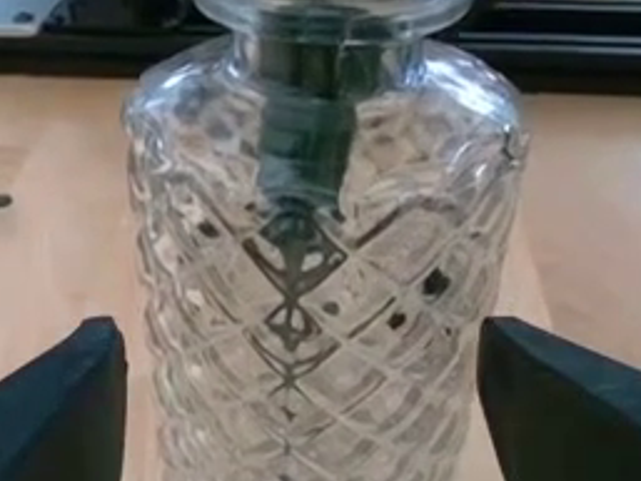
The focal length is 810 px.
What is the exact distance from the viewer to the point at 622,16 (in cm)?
41.4

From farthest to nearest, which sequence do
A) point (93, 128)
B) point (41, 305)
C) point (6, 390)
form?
point (93, 128) → point (41, 305) → point (6, 390)

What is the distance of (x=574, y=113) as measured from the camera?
365 millimetres

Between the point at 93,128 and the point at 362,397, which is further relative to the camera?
the point at 93,128

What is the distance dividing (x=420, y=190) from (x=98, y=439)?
4.7cm

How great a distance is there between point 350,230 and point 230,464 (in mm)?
45

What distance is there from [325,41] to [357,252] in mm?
25

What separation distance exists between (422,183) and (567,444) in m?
0.033

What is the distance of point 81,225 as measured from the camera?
0.280 m

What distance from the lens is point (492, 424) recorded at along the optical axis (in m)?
0.105

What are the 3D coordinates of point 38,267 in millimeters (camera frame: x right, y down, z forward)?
(-94, 9, 260)

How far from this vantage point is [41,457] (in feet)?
0.232

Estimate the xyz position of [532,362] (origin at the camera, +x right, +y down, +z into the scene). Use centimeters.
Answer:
(2.3, 1.3, 9.3)

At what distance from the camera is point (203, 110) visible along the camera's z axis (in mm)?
100

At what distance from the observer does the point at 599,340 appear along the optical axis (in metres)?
0.245

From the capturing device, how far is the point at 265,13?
3.64 inches

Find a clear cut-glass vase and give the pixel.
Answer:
(322, 267)

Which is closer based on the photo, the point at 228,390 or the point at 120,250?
the point at 228,390
